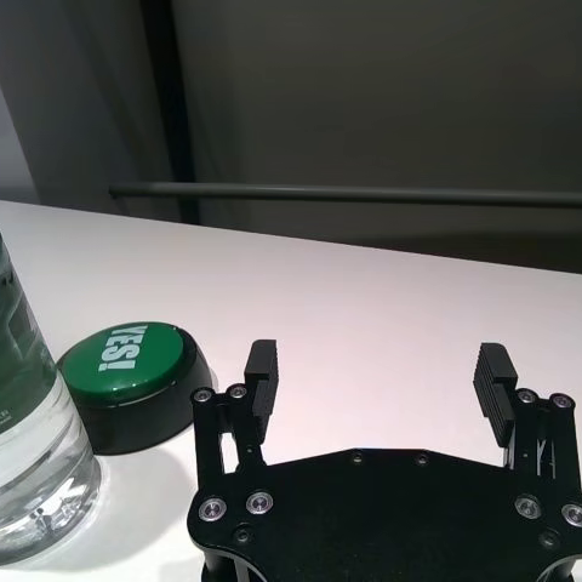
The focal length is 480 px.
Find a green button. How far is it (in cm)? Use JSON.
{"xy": [129, 382], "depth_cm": 23.8}
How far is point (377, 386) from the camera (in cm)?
29.6
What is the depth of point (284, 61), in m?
0.832
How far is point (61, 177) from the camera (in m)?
0.669
